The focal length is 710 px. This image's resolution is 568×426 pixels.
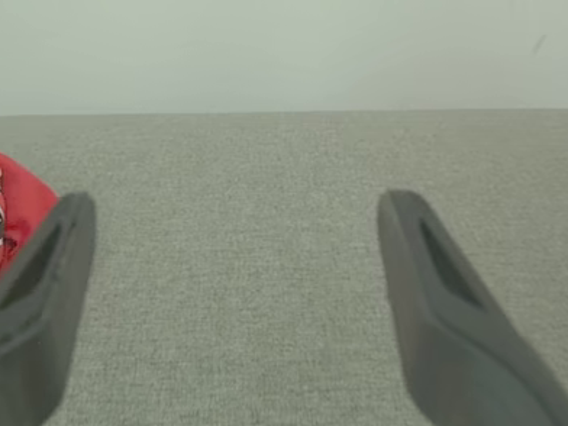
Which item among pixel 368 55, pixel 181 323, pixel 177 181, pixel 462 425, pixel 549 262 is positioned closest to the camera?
pixel 462 425

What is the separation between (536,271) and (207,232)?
0.150 metres

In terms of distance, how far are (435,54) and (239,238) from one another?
0.395m

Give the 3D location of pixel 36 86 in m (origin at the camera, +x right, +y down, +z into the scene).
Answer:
(-0.233, -0.120, 0.644)

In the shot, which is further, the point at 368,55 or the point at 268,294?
the point at 368,55

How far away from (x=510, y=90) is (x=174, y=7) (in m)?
0.326

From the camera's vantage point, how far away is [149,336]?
27.6 centimetres

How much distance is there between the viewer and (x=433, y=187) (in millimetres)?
379

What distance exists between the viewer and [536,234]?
342mm

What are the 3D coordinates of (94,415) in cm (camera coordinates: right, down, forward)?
(-6.6, 7.2, 24.4)

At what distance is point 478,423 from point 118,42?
607 millimetres

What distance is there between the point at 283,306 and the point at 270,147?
0.511 ft

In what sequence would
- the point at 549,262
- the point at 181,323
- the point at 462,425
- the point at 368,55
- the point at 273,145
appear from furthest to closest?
the point at 368,55, the point at 273,145, the point at 549,262, the point at 181,323, the point at 462,425

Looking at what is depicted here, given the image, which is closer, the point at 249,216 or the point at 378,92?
the point at 249,216

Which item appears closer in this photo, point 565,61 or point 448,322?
point 448,322

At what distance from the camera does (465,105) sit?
681 millimetres

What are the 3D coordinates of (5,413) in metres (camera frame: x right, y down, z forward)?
(-0.030, 0.022, 0.075)

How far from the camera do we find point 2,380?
7.4cm

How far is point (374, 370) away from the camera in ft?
0.864

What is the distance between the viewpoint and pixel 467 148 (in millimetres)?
430

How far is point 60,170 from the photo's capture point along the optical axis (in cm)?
39.9

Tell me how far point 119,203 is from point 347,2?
13.89 inches

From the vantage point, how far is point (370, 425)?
0.243 metres
